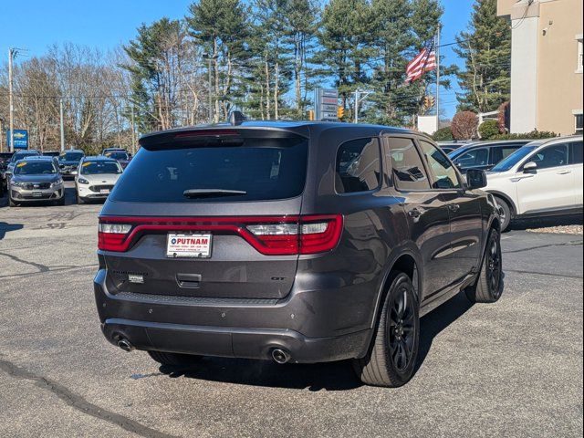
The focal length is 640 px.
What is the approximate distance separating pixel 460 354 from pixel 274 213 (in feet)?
7.46

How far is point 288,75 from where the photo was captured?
189 ft

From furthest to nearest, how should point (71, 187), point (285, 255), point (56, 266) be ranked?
point (71, 187) → point (56, 266) → point (285, 255)

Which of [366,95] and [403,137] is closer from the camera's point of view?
[403,137]

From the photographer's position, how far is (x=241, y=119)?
14.4ft

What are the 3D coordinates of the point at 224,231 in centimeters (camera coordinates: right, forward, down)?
(-39, 371, 7)

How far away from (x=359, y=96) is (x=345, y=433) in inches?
1844

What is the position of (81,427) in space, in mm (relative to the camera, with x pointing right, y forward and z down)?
(-1283, 3879, 1271)

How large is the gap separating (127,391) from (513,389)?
2.64 metres

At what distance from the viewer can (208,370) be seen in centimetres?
494

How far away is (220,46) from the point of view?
187 ft

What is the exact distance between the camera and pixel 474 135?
34.1 meters

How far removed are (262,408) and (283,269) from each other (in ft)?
3.52

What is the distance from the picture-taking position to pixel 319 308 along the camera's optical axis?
357 centimetres

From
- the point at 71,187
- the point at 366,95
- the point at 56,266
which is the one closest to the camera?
the point at 56,266

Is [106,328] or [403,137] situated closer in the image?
[106,328]

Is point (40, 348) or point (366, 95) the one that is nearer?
point (40, 348)

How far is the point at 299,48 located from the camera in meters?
54.9

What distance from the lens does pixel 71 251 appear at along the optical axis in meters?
11.4

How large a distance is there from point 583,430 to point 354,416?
2.88 metres

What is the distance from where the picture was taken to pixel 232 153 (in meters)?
3.99

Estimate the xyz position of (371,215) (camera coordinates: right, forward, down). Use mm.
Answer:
(502, 3996, -20)

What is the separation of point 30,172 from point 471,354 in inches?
824
